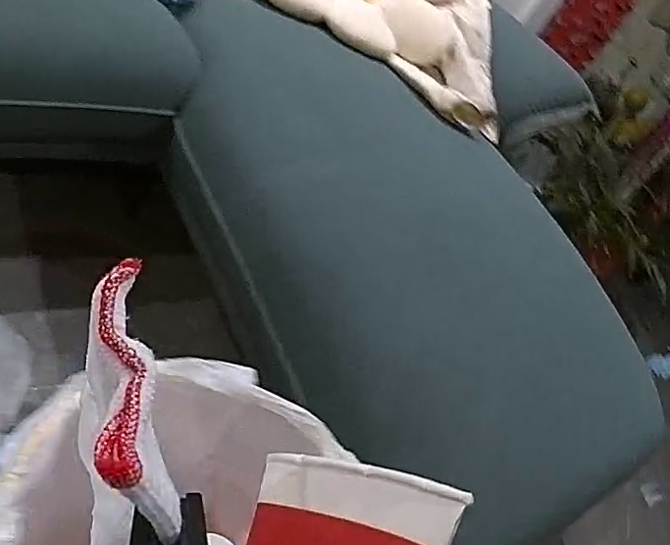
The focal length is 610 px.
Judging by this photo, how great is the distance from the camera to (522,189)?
3.736 ft

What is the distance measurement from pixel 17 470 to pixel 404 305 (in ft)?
1.620

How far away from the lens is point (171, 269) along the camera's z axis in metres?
1.086

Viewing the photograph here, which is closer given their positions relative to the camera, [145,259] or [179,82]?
[179,82]

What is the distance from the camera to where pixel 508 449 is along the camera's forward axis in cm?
64.8

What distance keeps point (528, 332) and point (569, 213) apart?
1026 mm

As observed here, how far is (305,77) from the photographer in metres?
0.934

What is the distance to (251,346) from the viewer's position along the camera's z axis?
0.719m

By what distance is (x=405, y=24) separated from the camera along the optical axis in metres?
1.192

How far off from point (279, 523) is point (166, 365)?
0.161 metres

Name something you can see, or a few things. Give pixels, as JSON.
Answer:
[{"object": "white glove", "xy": [119, 403]}]

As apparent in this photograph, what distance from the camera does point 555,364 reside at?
0.803 metres

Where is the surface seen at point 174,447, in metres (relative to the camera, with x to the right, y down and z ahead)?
(-0.109, 0.121, 0.394)

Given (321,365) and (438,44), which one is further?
(438,44)

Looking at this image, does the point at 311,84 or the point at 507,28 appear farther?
the point at 507,28

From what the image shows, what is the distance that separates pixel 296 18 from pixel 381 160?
45.0 cm

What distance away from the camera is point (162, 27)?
852 mm

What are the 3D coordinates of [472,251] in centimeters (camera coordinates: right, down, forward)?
(19.4, -3.2, 83.7)
